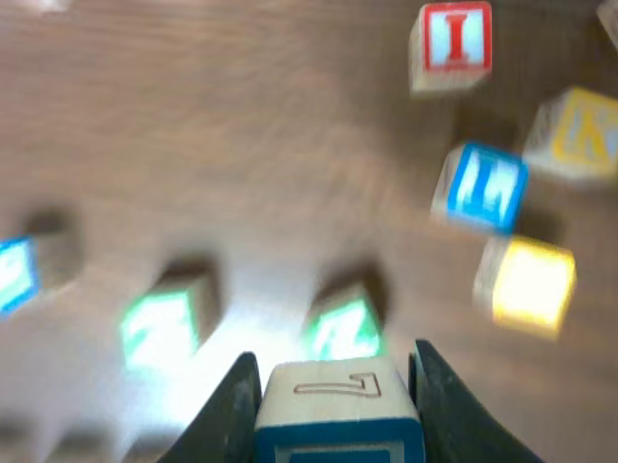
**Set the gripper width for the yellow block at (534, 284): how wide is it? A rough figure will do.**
About 0.03 metres

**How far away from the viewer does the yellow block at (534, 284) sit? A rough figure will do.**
About 0.19 metres

